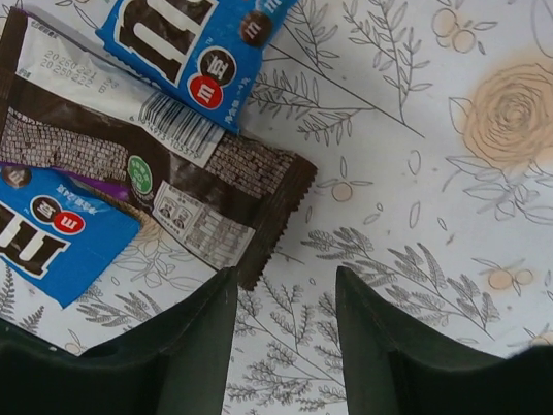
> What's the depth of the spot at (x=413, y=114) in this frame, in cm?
approximately 17 centimeters
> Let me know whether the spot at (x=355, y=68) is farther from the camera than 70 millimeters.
yes
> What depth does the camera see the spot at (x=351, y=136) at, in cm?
approximately 17 centimeters
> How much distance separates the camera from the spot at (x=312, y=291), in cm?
approximately 20 centimeters
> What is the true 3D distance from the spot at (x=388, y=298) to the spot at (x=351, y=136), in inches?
approximately 3 inches
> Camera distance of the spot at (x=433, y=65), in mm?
approximately 159 millimeters
